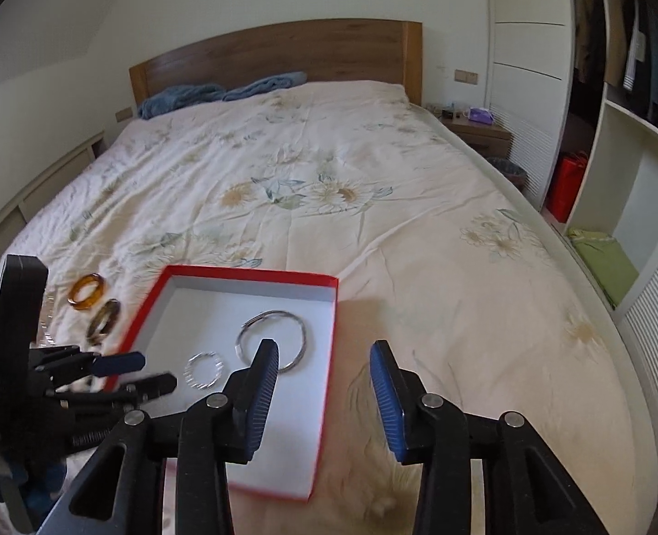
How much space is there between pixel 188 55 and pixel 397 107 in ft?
4.373

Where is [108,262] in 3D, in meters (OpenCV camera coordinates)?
(-0.385, -0.012, 0.384)

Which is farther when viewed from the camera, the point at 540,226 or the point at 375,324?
the point at 540,226

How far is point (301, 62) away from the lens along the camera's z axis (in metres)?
1.310

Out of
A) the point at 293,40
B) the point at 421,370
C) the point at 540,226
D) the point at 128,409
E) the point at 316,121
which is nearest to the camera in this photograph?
the point at 128,409

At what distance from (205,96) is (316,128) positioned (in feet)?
2.804

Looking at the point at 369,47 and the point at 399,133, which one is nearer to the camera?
the point at 399,133

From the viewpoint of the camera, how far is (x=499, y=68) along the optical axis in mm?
1169

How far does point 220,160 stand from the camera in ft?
2.110

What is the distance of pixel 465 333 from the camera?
247 mm

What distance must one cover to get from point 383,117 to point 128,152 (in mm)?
1091

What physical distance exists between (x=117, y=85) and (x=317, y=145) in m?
1.876

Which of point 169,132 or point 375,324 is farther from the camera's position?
point 169,132

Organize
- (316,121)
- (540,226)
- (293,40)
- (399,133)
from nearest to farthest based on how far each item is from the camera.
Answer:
(540,226), (399,133), (316,121), (293,40)

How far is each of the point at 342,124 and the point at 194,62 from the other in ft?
4.090

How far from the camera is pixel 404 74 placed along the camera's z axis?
4.379ft

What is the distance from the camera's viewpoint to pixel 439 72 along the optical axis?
1.365m

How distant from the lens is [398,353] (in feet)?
0.798

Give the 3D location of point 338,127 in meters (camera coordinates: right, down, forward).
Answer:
(0.033, -0.443, 0.819)

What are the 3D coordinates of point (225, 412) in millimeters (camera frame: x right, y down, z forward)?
(-30, 42, 71)

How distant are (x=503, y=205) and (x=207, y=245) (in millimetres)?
492

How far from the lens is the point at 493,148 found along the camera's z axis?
130.6 centimetres

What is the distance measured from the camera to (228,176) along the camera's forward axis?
0.564m
